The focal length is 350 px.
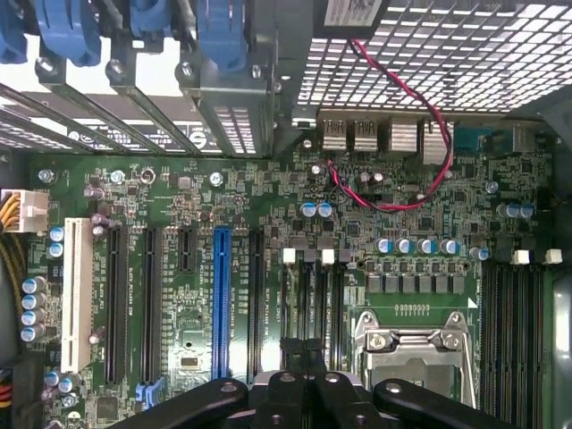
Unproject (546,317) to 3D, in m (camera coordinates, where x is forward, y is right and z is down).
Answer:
(0.220, 0.165, 0.063)

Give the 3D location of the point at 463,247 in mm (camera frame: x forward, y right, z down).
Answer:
(219, 111, 18)

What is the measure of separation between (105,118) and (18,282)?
13.0 cm

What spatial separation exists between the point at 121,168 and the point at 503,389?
0.890ft

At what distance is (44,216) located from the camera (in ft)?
0.667

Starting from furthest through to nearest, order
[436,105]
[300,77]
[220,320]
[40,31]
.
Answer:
[220,320] → [436,105] → [300,77] → [40,31]

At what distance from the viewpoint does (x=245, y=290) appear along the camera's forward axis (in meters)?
0.213

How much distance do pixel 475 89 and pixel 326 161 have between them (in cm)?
8.8

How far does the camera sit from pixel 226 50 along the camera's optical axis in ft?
0.313

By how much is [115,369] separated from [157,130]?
0.466ft

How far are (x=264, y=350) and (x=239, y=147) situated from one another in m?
0.121

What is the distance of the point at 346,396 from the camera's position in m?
0.090

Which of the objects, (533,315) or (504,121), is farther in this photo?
(533,315)

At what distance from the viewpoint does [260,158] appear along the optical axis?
21.5 centimetres

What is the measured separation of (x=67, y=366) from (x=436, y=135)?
23.9 centimetres

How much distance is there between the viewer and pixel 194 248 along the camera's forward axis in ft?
0.689

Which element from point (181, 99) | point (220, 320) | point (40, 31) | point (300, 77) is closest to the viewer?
point (40, 31)

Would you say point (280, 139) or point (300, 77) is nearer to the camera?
point (300, 77)

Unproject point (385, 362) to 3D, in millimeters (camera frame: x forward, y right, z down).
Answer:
(208, 60, 86)

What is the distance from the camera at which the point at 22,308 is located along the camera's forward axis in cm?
20.5

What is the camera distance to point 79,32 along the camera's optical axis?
9.1 cm

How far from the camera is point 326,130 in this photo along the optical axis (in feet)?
0.650
